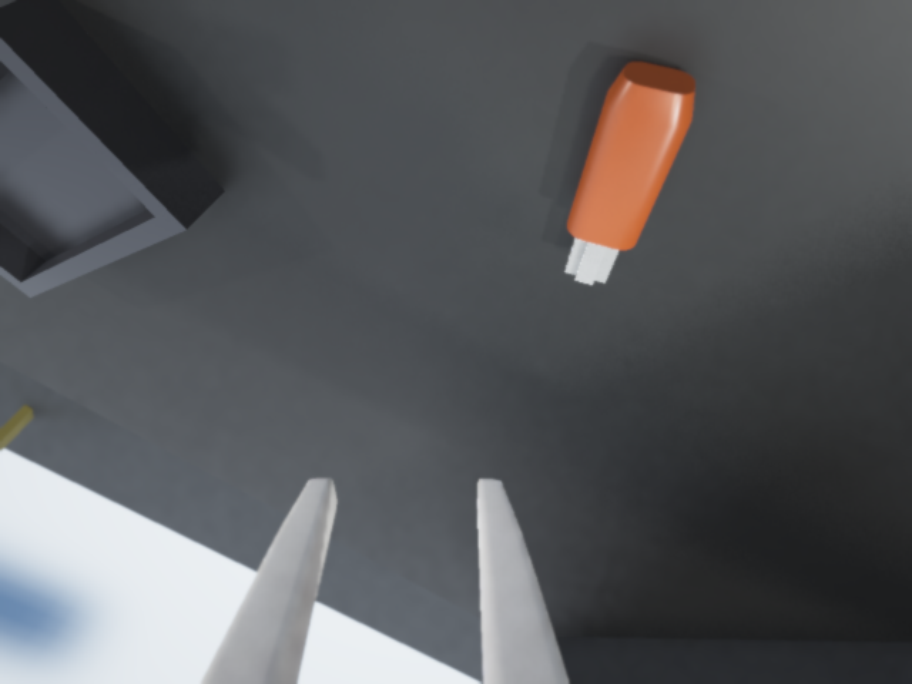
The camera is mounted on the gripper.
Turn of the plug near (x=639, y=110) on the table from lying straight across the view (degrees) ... 85
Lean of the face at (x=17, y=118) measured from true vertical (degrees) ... 90
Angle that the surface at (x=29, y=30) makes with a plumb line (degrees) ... 0
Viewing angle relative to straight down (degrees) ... 52
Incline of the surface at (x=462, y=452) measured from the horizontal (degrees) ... 0
